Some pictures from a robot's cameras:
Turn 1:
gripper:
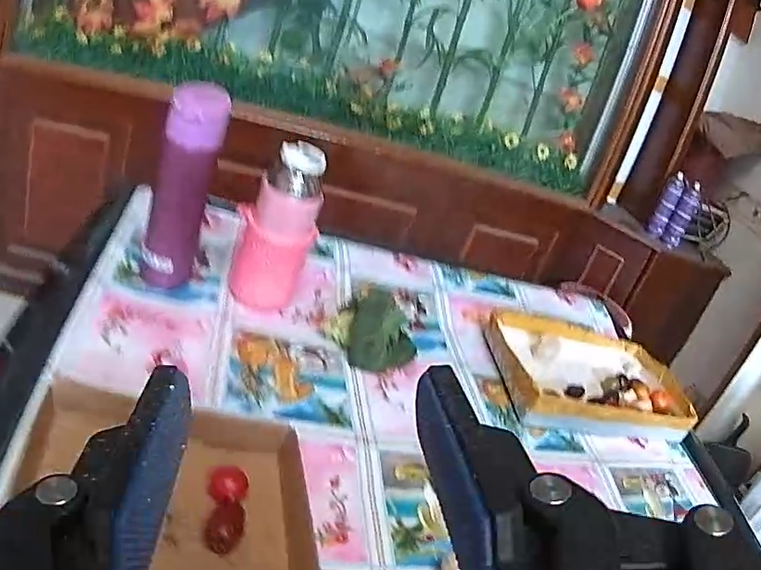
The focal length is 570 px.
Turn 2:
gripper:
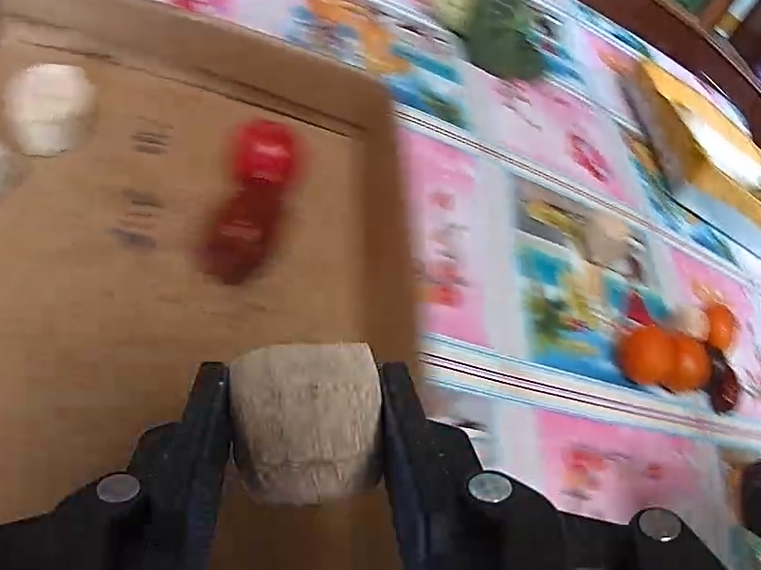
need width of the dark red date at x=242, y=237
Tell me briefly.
About 2.2 cm.
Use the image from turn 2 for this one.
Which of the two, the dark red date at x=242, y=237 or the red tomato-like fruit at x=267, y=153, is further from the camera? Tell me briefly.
Farther: the red tomato-like fruit
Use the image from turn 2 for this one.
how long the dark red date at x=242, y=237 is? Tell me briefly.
Probably 4.0 cm.
